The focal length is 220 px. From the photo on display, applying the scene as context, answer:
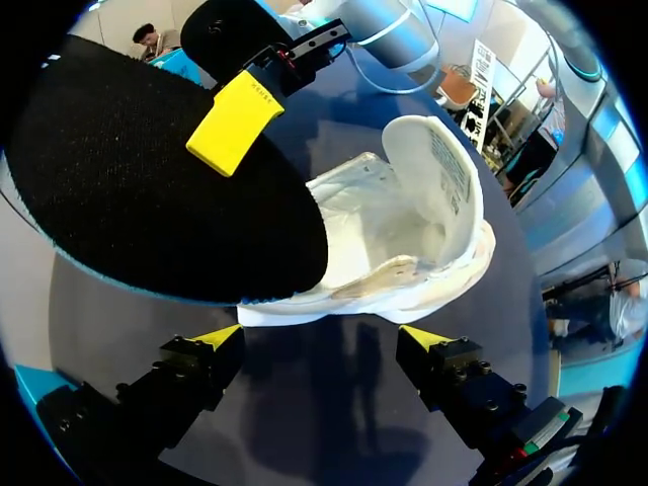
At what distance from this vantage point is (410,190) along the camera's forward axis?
132 mm

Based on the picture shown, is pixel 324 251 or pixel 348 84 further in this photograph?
pixel 348 84

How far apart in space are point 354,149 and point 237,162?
26.5cm

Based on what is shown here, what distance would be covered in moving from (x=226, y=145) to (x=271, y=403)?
207 mm

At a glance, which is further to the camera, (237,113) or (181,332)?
(181,332)

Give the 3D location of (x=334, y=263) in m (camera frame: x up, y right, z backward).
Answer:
(-0.015, 0.012, -0.199)

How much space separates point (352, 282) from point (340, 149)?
0.24m

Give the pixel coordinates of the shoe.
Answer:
(406,233)

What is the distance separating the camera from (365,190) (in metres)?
0.15

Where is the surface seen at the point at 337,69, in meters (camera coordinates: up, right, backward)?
(0.499, 0.043, -0.443)

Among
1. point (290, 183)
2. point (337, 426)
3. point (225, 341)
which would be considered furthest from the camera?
point (337, 426)

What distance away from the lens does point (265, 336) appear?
0.19 meters

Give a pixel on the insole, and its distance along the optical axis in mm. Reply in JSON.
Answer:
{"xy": [153, 182], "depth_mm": 42}

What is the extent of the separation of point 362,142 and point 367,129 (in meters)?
0.04

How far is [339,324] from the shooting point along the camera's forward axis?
0.20m

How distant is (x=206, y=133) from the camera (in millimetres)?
56

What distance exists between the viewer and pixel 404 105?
37.5cm

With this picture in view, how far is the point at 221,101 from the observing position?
57 millimetres

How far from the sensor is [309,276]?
0.296 feet
